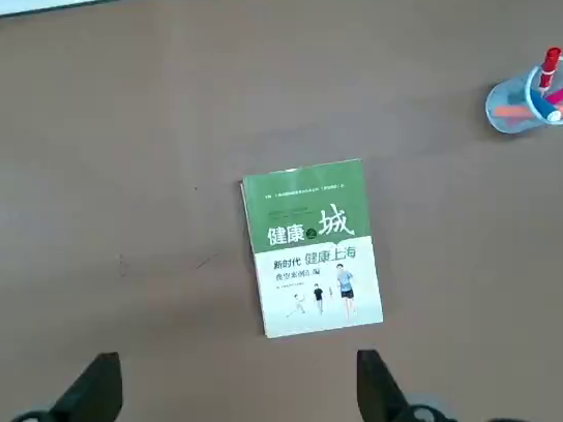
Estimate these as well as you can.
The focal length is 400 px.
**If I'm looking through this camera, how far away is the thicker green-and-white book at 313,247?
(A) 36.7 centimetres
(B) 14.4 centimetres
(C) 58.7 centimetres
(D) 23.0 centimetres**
(C) 58.7 centimetres

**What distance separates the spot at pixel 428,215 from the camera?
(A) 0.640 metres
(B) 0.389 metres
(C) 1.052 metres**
(A) 0.640 metres

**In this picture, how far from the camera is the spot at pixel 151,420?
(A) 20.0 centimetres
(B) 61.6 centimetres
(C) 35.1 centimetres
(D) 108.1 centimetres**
(B) 61.6 centimetres

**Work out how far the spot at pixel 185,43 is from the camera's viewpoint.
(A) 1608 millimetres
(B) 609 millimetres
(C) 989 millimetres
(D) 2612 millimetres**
(B) 609 millimetres

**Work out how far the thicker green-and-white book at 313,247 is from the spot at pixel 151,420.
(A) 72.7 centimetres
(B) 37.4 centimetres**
(B) 37.4 centimetres

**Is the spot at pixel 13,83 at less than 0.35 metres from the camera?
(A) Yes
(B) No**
(B) No

